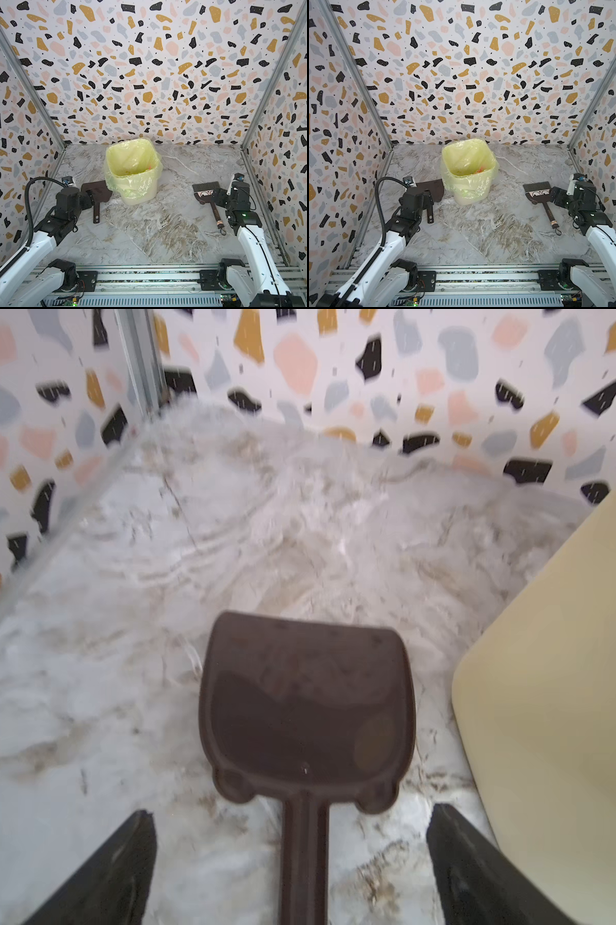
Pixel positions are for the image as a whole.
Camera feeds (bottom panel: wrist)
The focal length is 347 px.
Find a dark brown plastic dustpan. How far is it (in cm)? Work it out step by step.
Pixel: (305, 708)
Edge pixels: (209, 763), (400, 784)
Size in the image = sqrt((400 - 209)**2 + (784 - 763)**2) = 192 px
Physical size ~ 13.2 cm
Distance = focal length * physical size / size in the image = 347 * 13.2 / 192 = 23.9 cm
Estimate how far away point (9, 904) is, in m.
0.200
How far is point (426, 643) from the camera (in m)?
0.314
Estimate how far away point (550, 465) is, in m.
0.458
